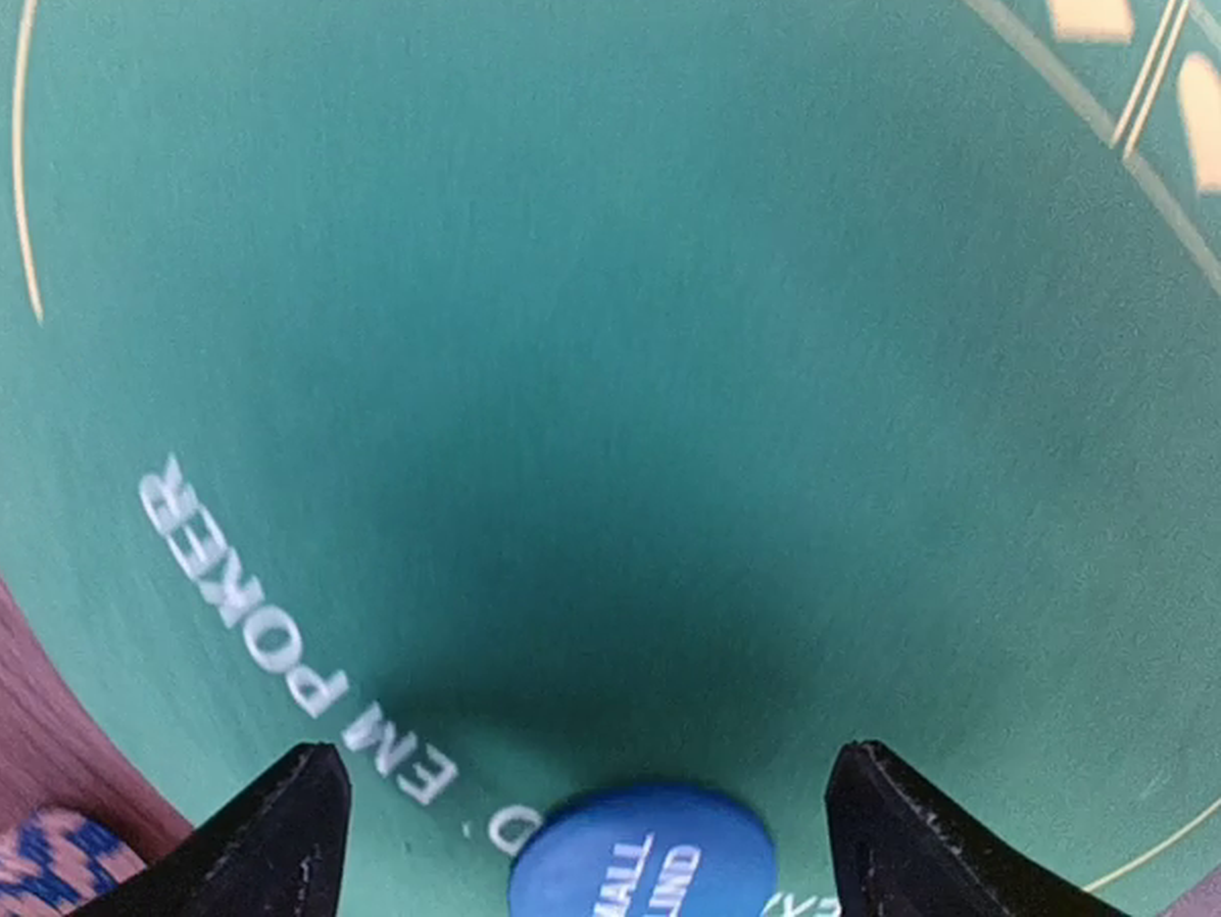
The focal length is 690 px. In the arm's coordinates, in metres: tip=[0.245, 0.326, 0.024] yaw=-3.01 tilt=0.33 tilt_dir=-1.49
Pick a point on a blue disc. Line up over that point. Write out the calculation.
Blue disc: pixel (656, 850)
Where the gripper would land: (587, 751)
Error right in the image ≈ 0.011 m
Error up in the image ≈ -0.022 m
Image right, in the arm's axes = (cos(yaw), sin(yaw)) = (cos(-3.01), sin(-3.01)) = (-0.991, -0.131)
Image up, in the arm's axes = (-sin(yaw), cos(yaw)) = (0.131, -0.991)
Move = error right × image right + error up × image up = 0.011 × (-0.991, -0.131) + (-0.022) × (0.131, -0.991) = (-0.014, 0.020) m
New position = tip + move = (0.245, 0.326) + (-0.014, 0.020) = (0.231, 0.346) m
Length of the move = √((-0.014)² + 0.020²) = 0.024 m
Lined up before moving (within 0.02 m)? 0.024 ≥ 0.02, so no
